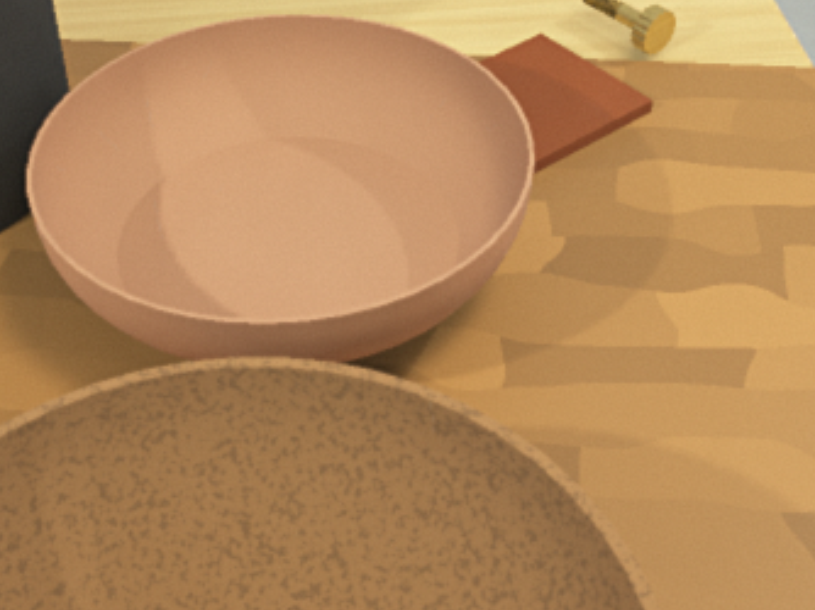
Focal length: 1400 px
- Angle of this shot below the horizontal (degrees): 44
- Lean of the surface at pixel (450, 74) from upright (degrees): 8
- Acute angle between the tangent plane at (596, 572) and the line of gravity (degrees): 16
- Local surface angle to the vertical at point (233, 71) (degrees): 25
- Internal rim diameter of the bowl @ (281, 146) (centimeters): 11.7
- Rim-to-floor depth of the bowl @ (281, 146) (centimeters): 2.9
